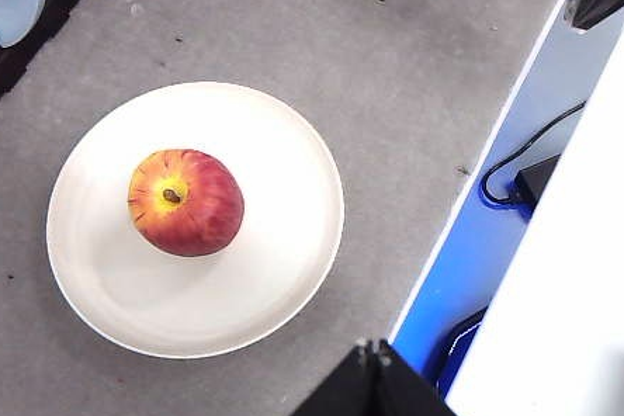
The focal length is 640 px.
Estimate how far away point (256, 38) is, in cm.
51.0
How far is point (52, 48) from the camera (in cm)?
50.7
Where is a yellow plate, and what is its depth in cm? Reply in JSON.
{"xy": [270, 246], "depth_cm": 45.1}
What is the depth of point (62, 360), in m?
0.43
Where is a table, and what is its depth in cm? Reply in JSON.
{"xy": [377, 23], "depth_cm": 51.5}
